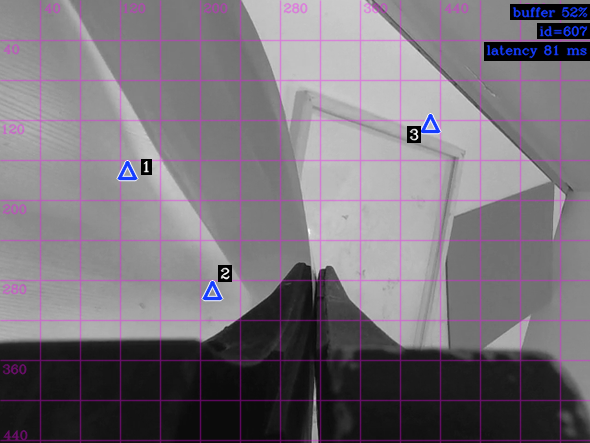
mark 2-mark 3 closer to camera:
mark 2
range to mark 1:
411 mm
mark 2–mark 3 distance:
430 mm
